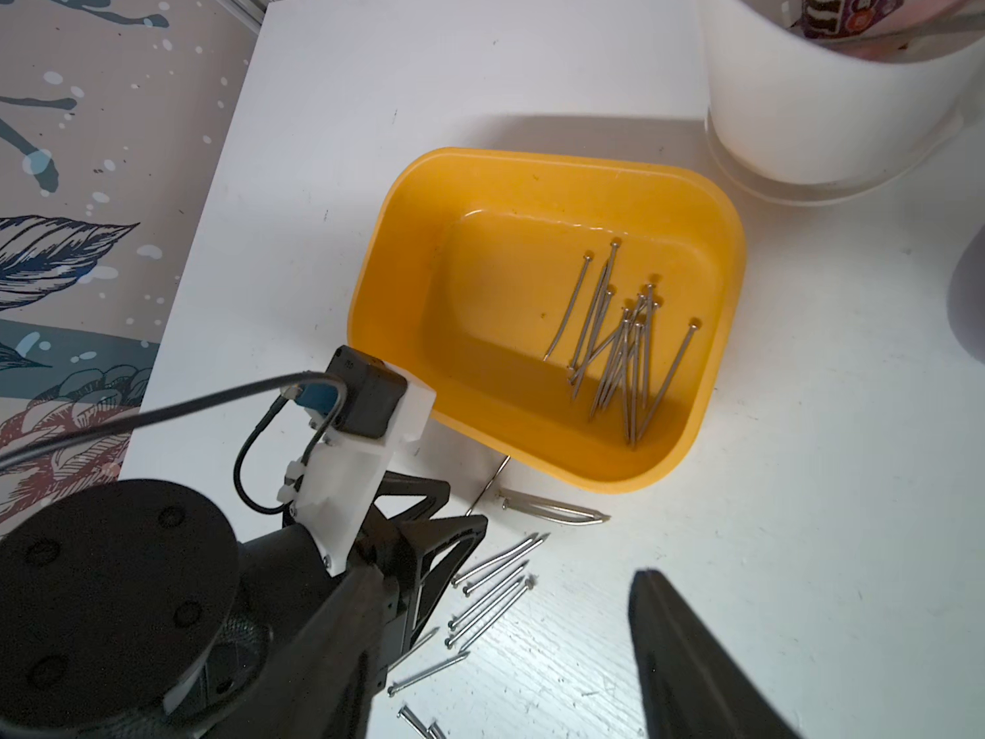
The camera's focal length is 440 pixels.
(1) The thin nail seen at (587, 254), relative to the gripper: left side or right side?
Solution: right
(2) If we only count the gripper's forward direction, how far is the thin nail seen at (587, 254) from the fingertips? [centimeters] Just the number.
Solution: 24.0
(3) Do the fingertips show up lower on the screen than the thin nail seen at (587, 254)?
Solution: yes
